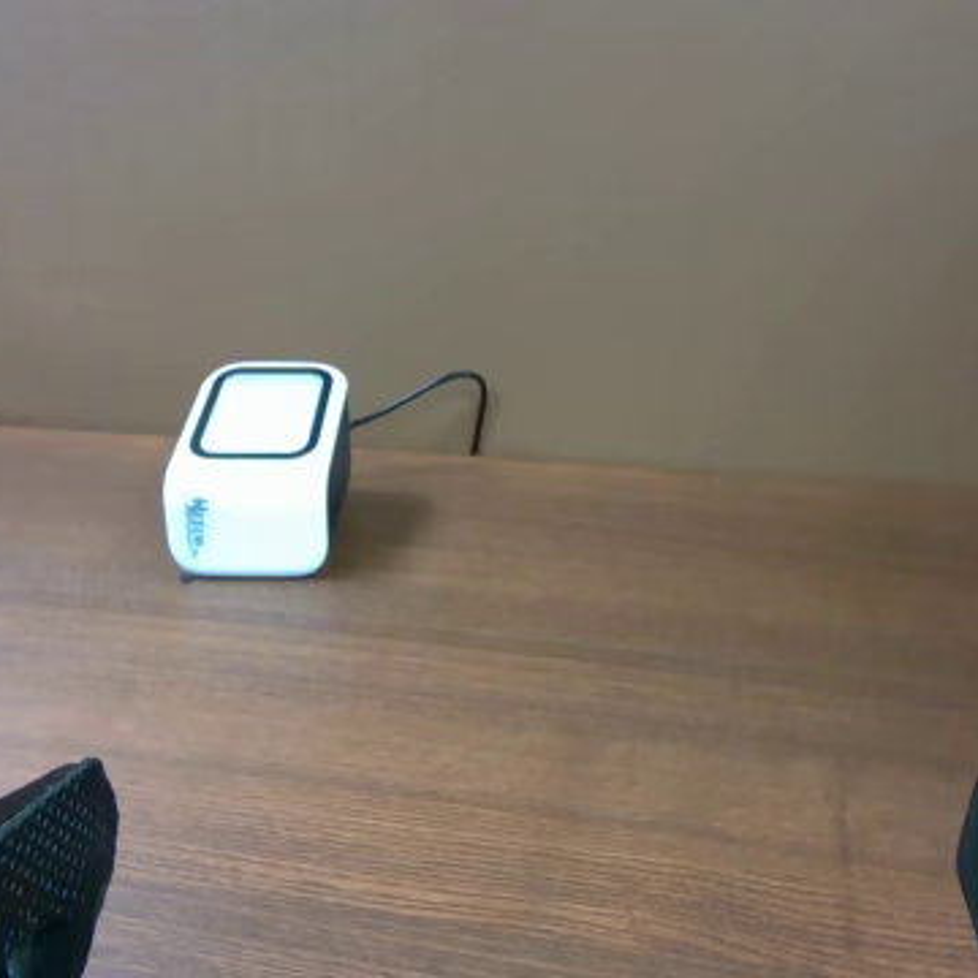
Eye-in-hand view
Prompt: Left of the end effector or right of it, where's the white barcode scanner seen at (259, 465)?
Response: left

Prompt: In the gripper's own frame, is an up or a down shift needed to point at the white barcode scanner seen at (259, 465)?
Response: down

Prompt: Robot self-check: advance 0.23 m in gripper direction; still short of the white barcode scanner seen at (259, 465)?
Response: yes

